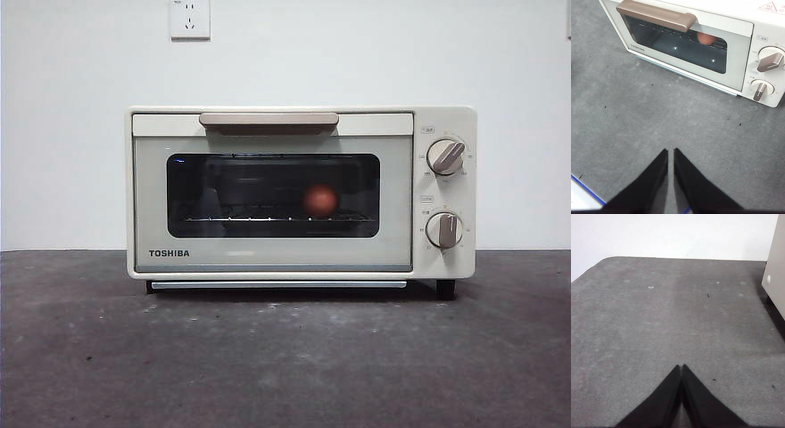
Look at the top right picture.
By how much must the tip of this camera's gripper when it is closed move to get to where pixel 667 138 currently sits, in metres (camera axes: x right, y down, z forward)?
(-0.017, 0.035, 0.283)

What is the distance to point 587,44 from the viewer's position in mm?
582

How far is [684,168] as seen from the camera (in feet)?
0.30

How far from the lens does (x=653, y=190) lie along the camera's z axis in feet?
0.25

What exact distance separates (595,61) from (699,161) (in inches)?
15.24

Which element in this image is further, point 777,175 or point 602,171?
point 602,171

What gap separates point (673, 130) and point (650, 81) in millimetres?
140

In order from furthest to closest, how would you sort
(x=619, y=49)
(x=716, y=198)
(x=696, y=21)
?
1. (x=619, y=49)
2. (x=696, y=21)
3. (x=716, y=198)

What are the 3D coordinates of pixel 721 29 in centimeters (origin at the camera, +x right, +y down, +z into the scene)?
(6.0, -10.6, 28.0)

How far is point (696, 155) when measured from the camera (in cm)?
38.1

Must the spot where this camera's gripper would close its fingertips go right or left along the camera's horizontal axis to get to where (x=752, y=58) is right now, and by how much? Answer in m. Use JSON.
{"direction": "right", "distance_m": 0.110}

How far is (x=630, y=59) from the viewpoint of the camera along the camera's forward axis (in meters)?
0.53

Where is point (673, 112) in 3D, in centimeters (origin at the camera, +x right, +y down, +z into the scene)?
(-0.9, 1.1, 43.1)

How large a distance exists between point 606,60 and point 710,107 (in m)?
0.32

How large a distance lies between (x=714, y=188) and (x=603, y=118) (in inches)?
16.54

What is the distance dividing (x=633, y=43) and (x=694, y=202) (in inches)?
17.53

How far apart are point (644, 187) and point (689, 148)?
0.32 metres

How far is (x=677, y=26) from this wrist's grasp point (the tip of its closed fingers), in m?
0.21

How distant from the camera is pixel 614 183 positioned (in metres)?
0.38

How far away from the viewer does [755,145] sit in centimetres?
37.2

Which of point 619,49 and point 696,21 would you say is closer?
point 696,21

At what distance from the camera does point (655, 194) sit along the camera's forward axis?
7.6 centimetres

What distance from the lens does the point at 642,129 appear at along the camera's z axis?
42.5 centimetres

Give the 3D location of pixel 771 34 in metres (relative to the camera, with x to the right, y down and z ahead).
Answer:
(0.111, -0.087, 0.244)

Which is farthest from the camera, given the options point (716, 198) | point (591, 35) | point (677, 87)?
point (591, 35)

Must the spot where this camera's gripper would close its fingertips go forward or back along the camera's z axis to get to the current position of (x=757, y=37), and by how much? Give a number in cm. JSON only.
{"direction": "forward", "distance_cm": 13.6}

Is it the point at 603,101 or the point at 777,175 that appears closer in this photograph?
the point at 777,175
